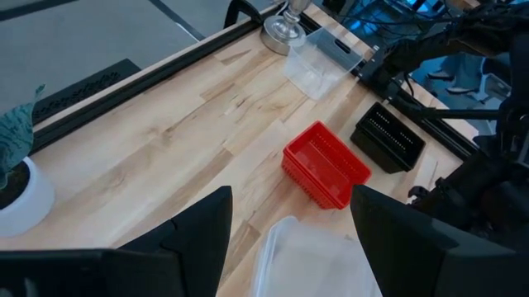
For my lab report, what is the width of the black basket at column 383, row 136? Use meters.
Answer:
roughly 0.157 meters
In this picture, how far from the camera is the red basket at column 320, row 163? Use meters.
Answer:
roughly 0.580 meters
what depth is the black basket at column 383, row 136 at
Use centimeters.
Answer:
roughly 63.9 centimeters
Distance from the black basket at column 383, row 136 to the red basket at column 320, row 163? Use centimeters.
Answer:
roughly 18.4 centimeters
